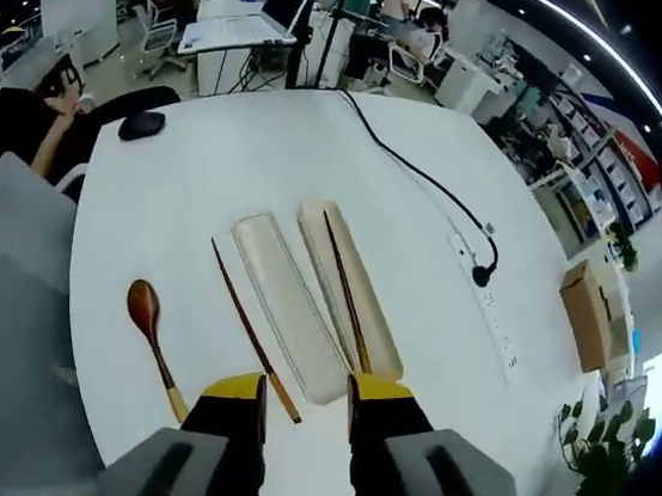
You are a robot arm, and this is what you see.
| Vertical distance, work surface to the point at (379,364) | 19 mm |
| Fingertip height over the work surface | 136 mm |
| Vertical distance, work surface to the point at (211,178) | 0 mm |
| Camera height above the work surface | 271 mm |
